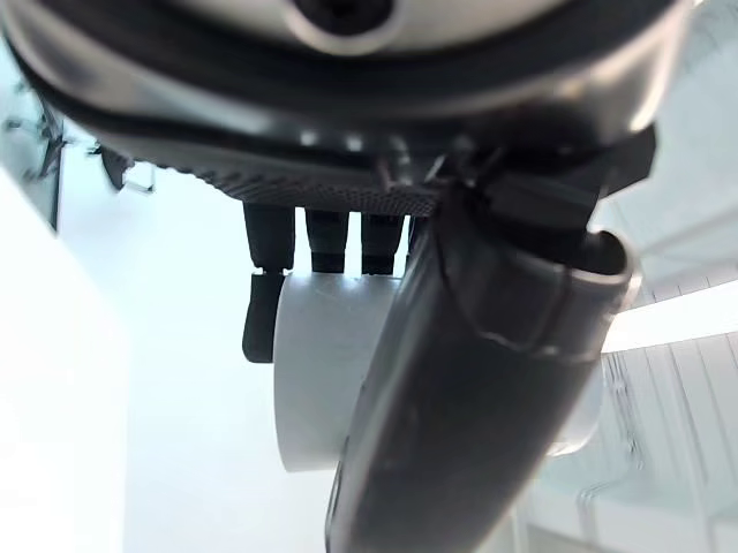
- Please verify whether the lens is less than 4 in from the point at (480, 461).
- Yes
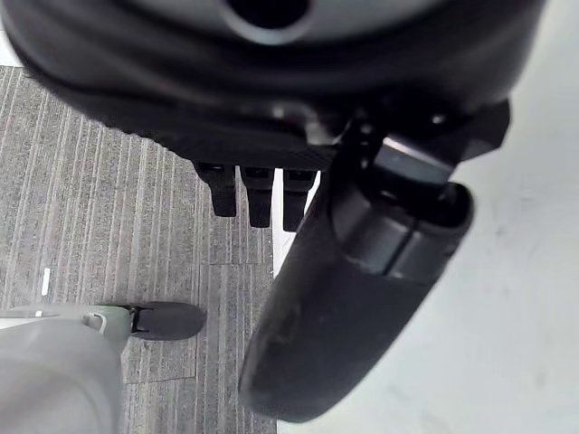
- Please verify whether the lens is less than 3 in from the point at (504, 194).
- No
